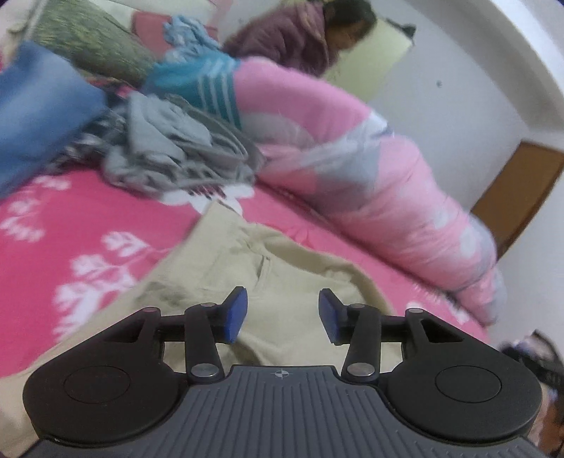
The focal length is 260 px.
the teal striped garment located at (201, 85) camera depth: 0.46 metres
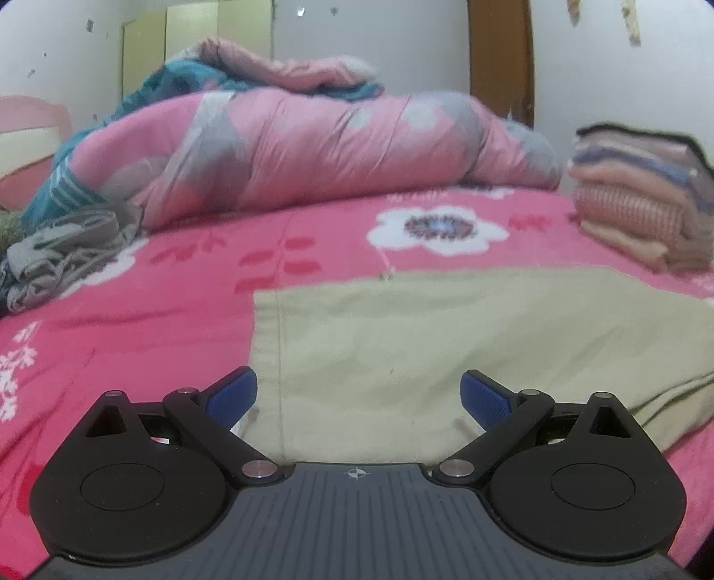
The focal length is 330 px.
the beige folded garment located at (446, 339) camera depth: 0.21 metres
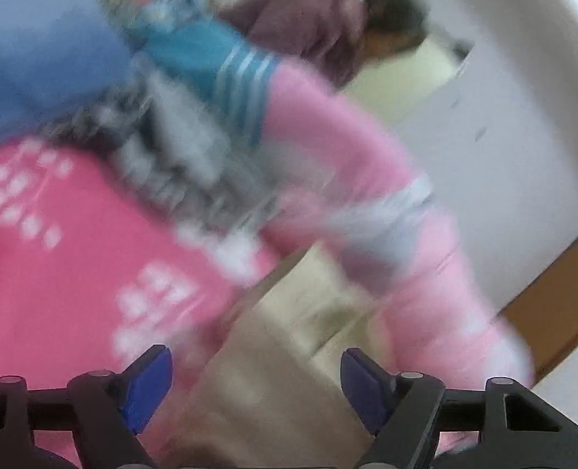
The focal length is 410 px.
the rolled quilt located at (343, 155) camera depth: 0.63 metres
